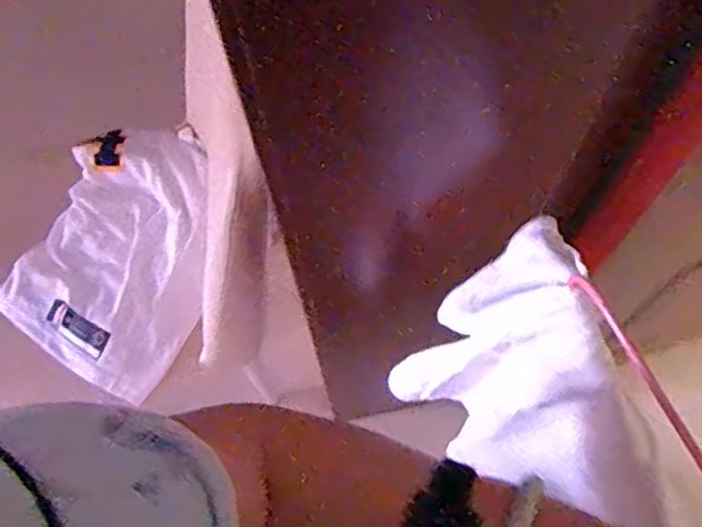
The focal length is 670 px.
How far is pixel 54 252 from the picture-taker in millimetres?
1016

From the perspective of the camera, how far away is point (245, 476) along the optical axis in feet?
1.245

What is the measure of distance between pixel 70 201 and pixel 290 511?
0.815 metres

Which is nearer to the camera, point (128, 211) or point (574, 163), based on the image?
point (574, 163)

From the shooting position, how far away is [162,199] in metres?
1.025

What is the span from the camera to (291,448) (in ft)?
1.260

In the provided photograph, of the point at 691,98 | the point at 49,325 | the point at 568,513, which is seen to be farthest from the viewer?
the point at 49,325

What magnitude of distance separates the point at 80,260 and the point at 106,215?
7.8 centimetres

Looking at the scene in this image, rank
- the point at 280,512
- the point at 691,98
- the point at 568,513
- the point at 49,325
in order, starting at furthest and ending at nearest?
the point at 49,325 > the point at 691,98 > the point at 280,512 > the point at 568,513

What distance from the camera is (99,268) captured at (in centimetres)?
101.5

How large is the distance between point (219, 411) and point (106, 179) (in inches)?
29.62

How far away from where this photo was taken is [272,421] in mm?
383

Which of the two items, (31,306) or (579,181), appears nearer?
(579,181)

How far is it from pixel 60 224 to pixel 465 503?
33.97 inches

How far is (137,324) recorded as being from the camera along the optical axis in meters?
0.994

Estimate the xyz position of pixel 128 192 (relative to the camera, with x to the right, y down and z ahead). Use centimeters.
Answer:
(-33.8, -10.7, 102.3)

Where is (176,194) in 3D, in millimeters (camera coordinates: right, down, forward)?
(-268, -106, 1035)

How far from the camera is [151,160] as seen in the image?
40.87 inches

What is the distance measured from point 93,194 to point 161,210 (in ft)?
0.360

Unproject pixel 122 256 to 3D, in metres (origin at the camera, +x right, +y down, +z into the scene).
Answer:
(-0.346, -0.011, 1.021)

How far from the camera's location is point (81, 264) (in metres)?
1.016

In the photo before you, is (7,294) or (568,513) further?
(7,294)

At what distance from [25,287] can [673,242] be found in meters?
0.891
